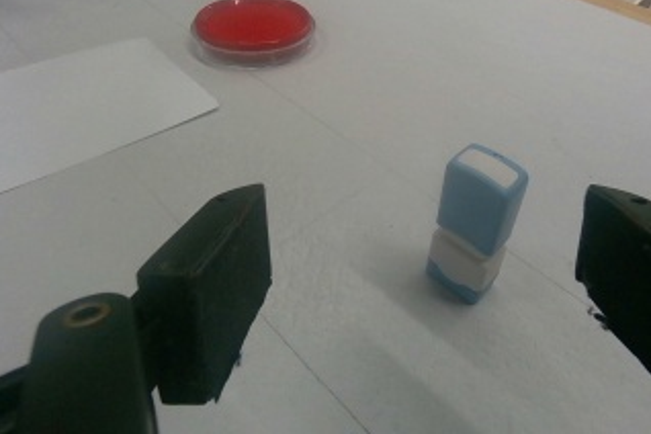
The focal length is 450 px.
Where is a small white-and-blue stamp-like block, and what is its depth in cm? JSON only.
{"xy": [486, 183], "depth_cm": 13.4}
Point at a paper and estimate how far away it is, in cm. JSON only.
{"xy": [41, 115], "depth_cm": 23.1}
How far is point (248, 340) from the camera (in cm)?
15.4
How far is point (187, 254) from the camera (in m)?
0.068
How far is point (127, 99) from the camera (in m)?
0.247
